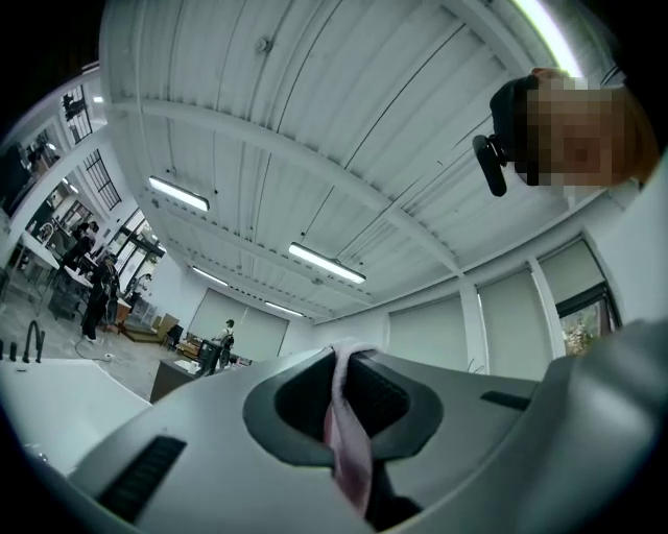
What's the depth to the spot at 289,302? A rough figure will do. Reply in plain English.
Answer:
The spot at 289,302 sits about 4.5 m away.
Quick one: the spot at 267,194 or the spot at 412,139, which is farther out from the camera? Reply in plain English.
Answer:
The farther one is the spot at 267,194.
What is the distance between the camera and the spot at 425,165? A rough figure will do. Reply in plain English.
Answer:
It's 1.2 m away.
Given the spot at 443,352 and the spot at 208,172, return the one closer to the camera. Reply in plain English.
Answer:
The spot at 208,172, it seems.
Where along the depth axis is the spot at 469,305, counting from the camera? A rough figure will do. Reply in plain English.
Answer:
The camera is 1.8 m from the spot at 469,305.
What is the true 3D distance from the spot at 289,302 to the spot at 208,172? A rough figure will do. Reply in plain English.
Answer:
Around 3.7 m.
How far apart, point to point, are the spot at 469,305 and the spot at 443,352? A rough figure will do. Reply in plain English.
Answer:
Looks like 0.8 m.
